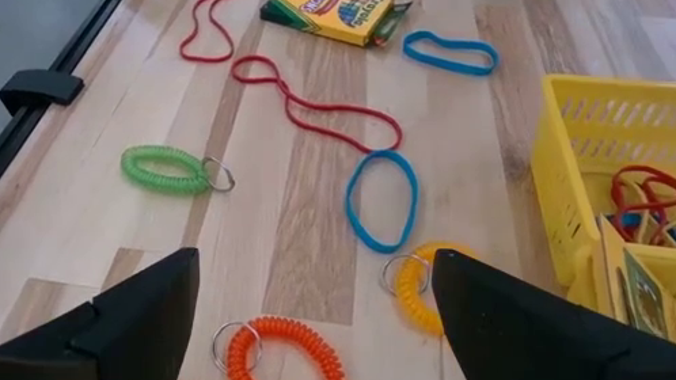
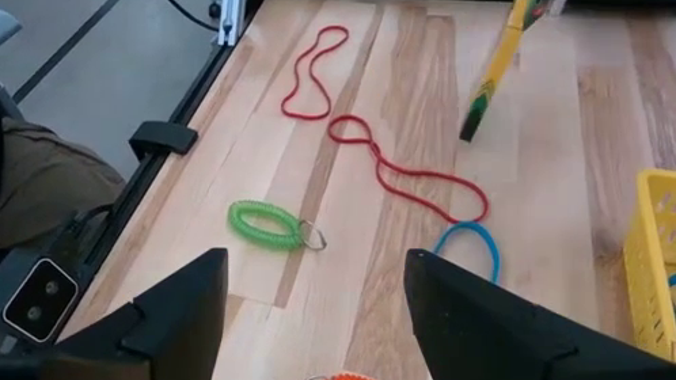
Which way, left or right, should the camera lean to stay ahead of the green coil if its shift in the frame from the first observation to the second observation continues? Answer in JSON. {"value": "right"}
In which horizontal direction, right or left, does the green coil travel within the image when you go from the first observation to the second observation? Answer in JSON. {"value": "right"}
